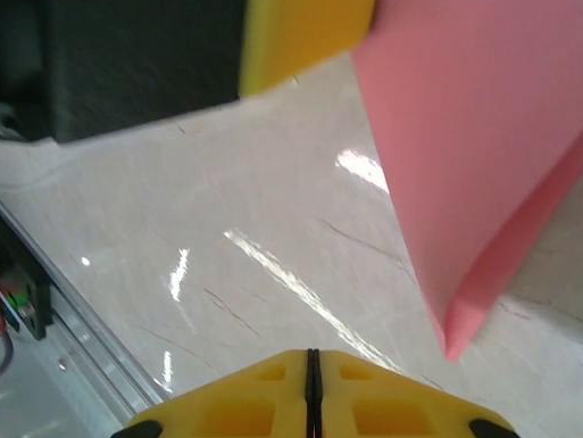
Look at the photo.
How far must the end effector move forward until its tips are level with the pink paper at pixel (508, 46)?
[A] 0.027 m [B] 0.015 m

[A] 0.027 m

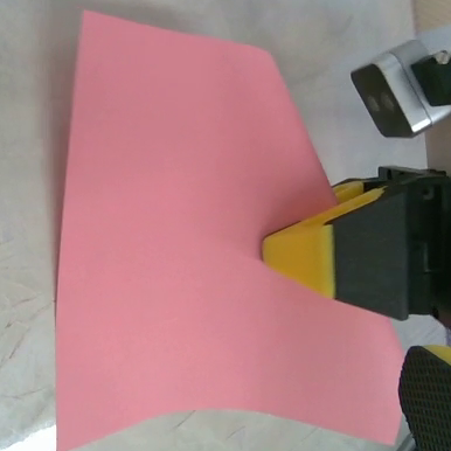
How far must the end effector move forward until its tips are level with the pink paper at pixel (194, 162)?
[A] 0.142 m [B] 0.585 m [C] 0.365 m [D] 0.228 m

[A] 0.142 m

